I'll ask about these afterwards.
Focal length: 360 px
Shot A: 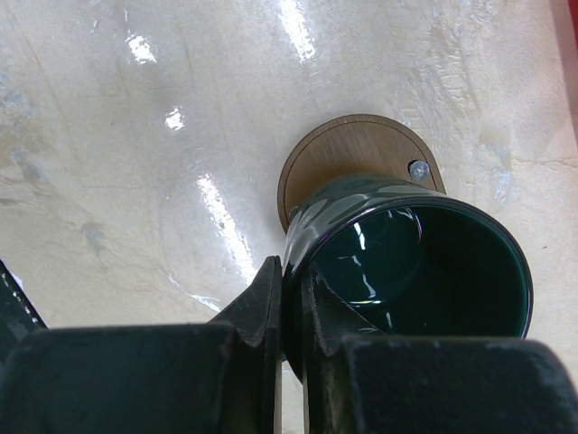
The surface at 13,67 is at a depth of two hundred twenty millimetres.
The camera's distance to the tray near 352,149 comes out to two hundred ten millimetres.
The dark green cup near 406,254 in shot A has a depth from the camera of two hundred four millimetres.
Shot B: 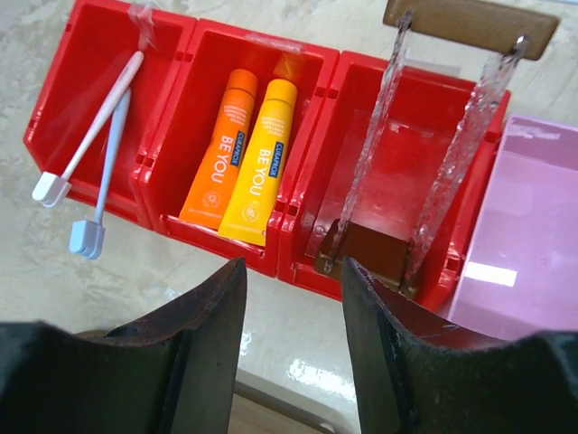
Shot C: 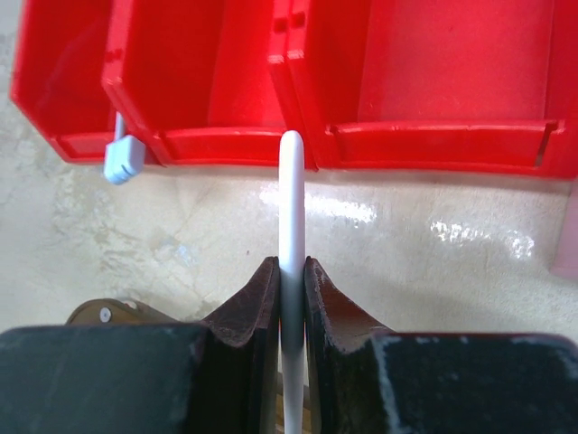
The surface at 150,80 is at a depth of two hundred twenty-five millimetres.
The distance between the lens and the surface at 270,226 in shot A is two hundred forty-eight millimetres.
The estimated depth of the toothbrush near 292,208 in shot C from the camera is one hundred twenty-seven millimetres.
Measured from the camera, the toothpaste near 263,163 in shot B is three hundred two millimetres away.
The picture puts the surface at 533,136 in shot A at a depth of two hundred thirty-seven millimetres.
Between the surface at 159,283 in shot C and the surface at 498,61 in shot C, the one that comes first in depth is the surface at 498,61 in shot C.
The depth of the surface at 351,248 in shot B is two hundred seventy-five millimetres.
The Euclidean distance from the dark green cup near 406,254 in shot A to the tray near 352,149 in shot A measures sixty-nine millimetres.
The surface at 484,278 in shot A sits one hundred forty-seven millimetres from the camera.
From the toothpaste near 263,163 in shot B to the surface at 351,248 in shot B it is one hundred three millimetres.
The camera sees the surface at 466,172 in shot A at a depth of two hundred forty-two millimetres.
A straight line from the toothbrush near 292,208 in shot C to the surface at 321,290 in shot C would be thirty-five millimetres long.
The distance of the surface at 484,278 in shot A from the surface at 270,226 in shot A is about one hundred forty-one millimetres.
